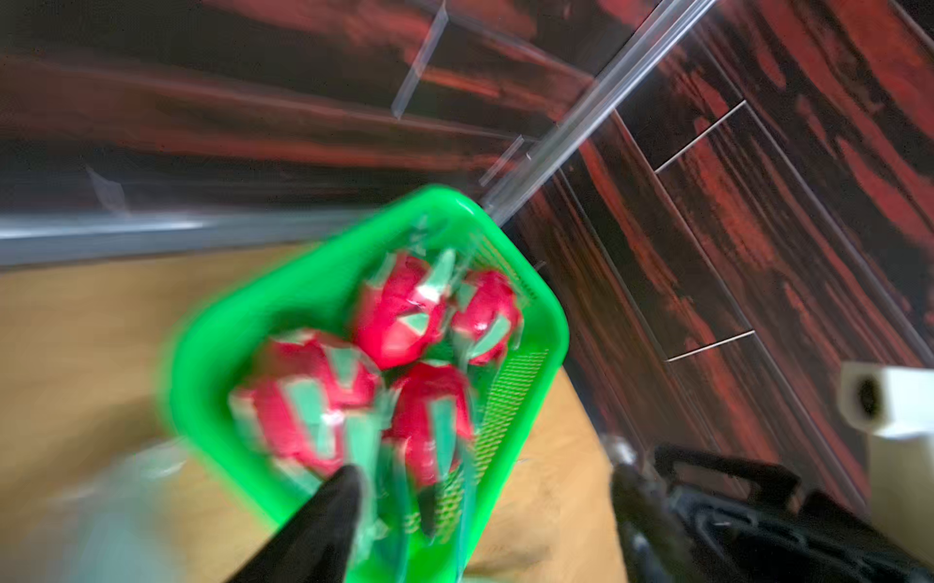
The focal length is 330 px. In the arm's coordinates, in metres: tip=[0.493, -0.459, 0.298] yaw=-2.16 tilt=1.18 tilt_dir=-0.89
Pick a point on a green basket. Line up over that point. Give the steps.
Green basket: at (306, 294)
Going straight down, the gripper lands at: (288, 519)
Offset right in the image: about -0.048 m, ignoring height (the point only appears right of the landing spot because of the viewpoint)
Offset up in the image: about 0.145 m
Image right, in the arm's axes = (cos(yaw), sin(yaw)) = (cos(-2.16), sin(-2.16)) = (-0.556, -0.831)
Image up, in the arm's axes = (-sin(yaw), cos(yaw)) = (0.831, -0.556)
Move = offset right * image right + offset up * image up = -0.048 * (-0.556, -0.831) + 0.145 * (0.831, -0.556) = (0.147, -0.041) m
Target = tip + move = (0.493, -0.459) + (0.147, -0.041) = (0.640, -0.500) m
Length of the move = sqrt(0.147^2 + (-0.041)^2) = 0.153 m
Already lined up (within 0.02 m)? 0.153 >= 0.02, so no
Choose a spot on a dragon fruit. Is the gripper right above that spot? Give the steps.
Dragon fruit: at (488, 317)
Going straight down, the gripper lands at: (288, 519)
Offset right in the image: about 0.135 m
Offset up in the image: about 0.183 m
Image right, in the arm's axes = (cos(yaw), sin(yaw)) = (cos(-2.16), sin(-2.16)) = (-0.556, -0.831)
Image up, in the arm's axes = (-sin(yaw), cos(yaw)) = (0.831, -0.556)
Move = offset right * image right + offset up * image up = 0.135 * (-0.556, -0.831) + 0.183 * (0.831, -0.556) = (0.077, -0.214) m
Target = tip + move = (0.493, -0.459) + (0.077, -0.214) = (0.570, -0.673) m
Length of the move = sqrt(0.077^2 + (-0.214)^2) = 0.227 m
Lined up (within 0.02 m)? 0.227 >= 0.02, so no
